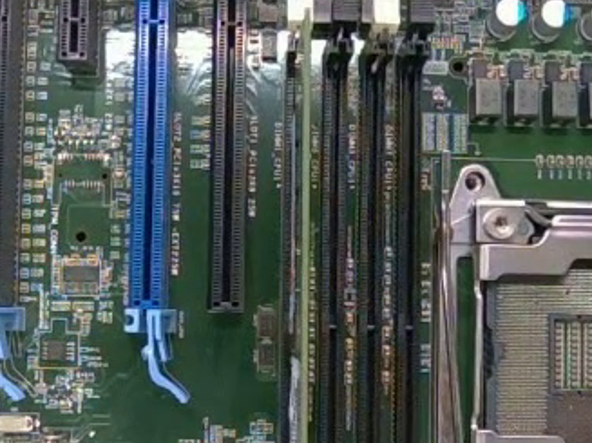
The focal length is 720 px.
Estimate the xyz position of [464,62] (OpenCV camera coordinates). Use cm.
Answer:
(4.7, -4.4, 20.6)

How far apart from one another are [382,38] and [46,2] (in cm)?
9.4

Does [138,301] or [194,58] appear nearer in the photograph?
[138,301]

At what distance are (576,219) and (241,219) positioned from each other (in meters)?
0.091

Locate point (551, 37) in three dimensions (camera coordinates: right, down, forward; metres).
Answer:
(0.071, -0.051, 0.206)

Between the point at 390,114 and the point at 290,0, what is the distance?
0.133 feet

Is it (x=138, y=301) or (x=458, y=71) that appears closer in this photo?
(x=138, y=301)

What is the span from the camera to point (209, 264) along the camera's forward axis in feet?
0.633

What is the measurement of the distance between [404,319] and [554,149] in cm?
6.4

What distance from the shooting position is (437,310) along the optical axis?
19.3cm

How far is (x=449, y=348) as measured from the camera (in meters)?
0.191

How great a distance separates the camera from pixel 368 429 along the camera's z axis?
7.37 inches

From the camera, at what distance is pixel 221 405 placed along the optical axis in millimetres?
188

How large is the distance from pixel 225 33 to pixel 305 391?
0.099 m

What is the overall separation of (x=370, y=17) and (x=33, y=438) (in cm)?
14.1

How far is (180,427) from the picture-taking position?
0.187 m

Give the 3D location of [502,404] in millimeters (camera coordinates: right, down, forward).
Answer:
(56, 49, 189)

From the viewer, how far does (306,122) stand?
19.4 cm

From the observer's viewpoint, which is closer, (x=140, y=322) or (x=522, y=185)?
(x=140, y=322)

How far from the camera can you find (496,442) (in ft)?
0.608

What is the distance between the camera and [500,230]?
0.193 m
